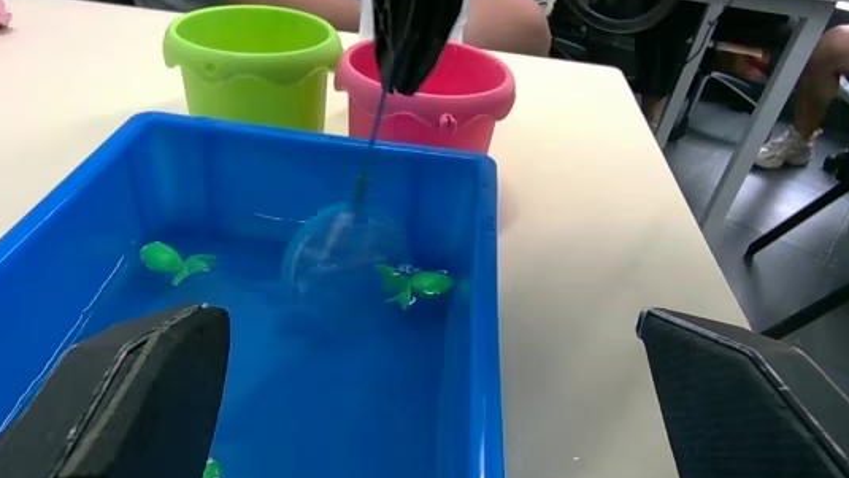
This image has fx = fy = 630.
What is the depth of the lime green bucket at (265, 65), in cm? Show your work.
Real span ≈ 10.4 cm
Opposite edges: (162, 51), (328, 74)
Apparent span = √((328 − 162)² + (74 − 51)²) = 168 px
Distance = focal length × real span / apparent span = 630 × 10.4 / 168 = 39.0 cm
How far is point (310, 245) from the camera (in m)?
0.338
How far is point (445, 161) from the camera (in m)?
0.331
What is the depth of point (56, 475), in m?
0.056
